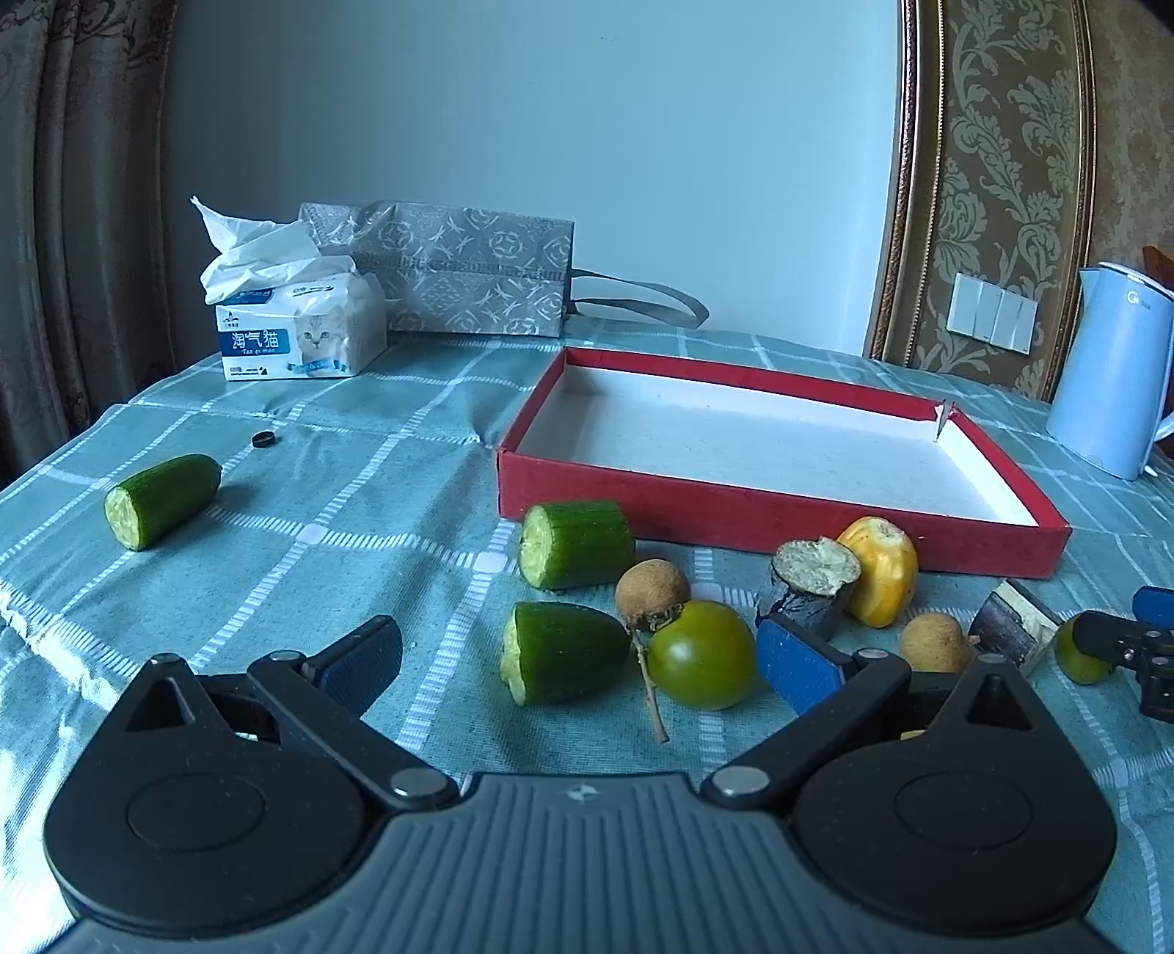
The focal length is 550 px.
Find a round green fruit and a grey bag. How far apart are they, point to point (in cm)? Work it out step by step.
Round green fruit: pixel (703, 654), depth: about 15.8 cm
Grey bag: pixel (450, 269), depth: about 49.9 cm
Offset across the image: about 31.3 cm
Depth offset = 49.9 - 15.8 = 34.1 cm
Distance = sqrt(offset across the image^2 + depth offset^2) = sqrt(31.3^2 + 34.1^2) = 46.3 cm
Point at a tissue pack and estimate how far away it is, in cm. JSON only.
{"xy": [323, 326], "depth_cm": 38.5}
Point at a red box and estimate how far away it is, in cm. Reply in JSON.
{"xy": [711, 455], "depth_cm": 33.0}
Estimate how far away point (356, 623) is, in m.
0.189
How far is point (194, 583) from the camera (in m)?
0.194
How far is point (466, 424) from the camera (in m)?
0.341
